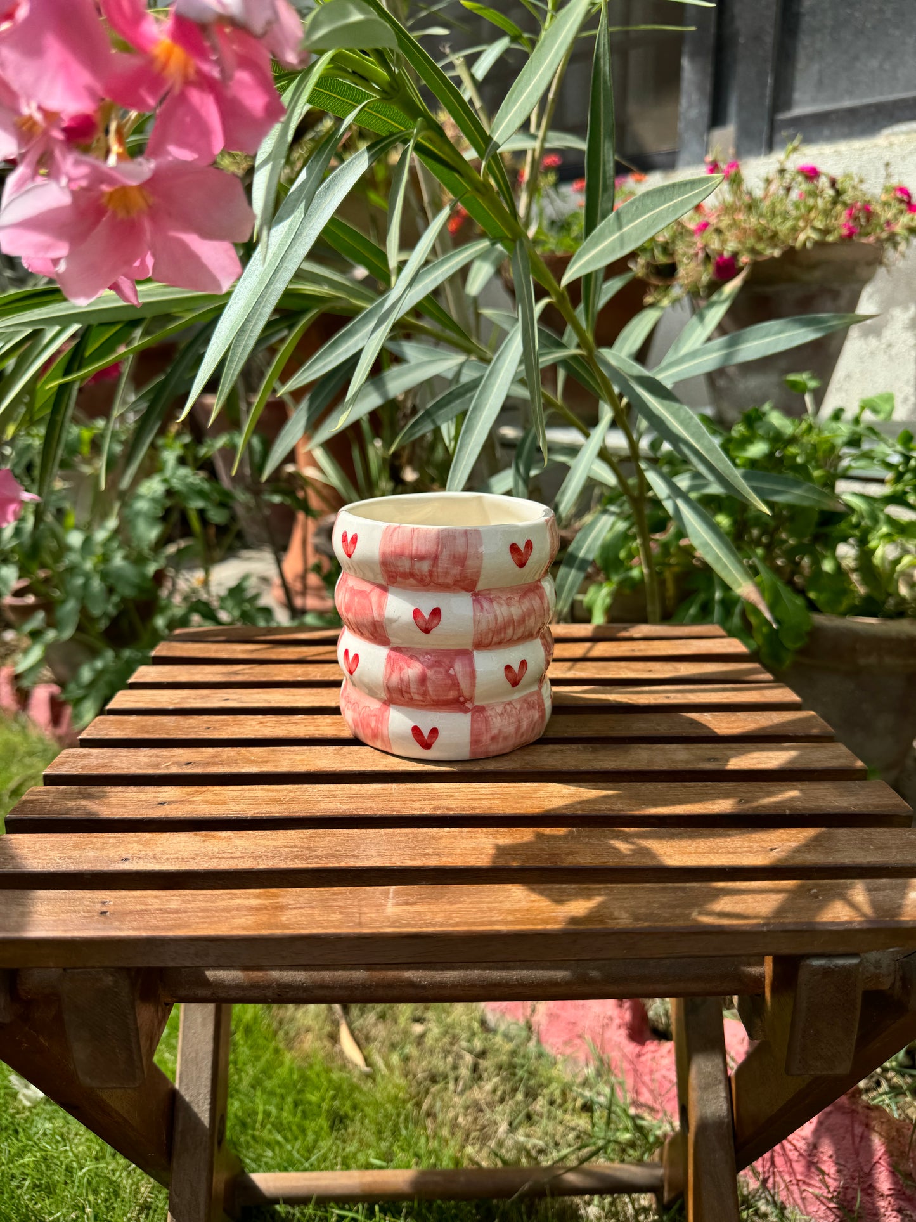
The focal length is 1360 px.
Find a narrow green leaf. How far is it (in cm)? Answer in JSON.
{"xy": [529, 338], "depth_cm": 56.7}
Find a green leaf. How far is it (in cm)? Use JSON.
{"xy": [283, 257], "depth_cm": 50.1}
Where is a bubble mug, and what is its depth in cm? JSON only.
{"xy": [446, 622], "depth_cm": 53.0}
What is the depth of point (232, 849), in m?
0.491
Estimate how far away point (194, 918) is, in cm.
45.5
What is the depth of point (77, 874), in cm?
47.6
